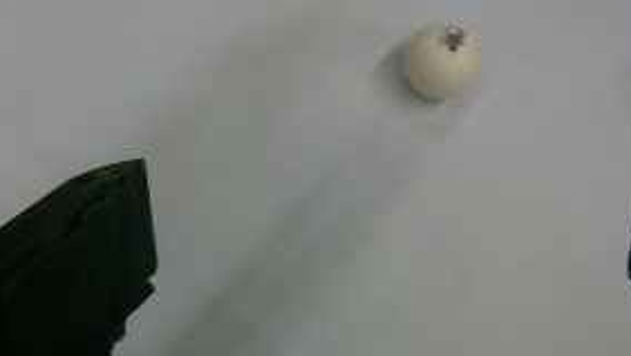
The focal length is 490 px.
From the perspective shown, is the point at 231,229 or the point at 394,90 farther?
the point at 394,90

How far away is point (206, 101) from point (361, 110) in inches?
3.30

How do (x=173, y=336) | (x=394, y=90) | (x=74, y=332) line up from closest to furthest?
(x=74, y=332)
(x=173, y=336)
(x=394, y=90)

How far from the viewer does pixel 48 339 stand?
0.065m

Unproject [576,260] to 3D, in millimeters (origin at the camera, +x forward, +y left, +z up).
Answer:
(251, -139, -44)

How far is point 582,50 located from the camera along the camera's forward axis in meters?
0.288

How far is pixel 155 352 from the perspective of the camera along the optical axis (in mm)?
226

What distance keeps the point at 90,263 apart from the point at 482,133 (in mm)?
236

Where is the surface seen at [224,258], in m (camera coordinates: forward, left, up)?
(0.240, 0.044, -0.039)

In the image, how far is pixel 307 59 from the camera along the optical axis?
0.274 m

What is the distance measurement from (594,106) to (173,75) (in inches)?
9.59

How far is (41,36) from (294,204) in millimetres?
166

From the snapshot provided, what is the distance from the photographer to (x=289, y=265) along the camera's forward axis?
241 mm

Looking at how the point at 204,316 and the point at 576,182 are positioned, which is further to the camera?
the point at 576,182

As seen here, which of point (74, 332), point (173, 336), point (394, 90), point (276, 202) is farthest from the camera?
point (394, 90)

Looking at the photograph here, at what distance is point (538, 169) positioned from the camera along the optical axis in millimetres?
264

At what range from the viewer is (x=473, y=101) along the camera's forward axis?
27.3cm

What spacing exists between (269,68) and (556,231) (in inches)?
7.10

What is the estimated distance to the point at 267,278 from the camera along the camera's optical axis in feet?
0.783

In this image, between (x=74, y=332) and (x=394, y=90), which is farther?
(x=394, y=90)

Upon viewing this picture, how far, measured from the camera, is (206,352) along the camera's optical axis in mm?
228

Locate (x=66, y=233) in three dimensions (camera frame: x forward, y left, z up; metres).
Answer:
(0.069, 0.034, -0.008)

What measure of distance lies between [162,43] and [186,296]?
138 mm
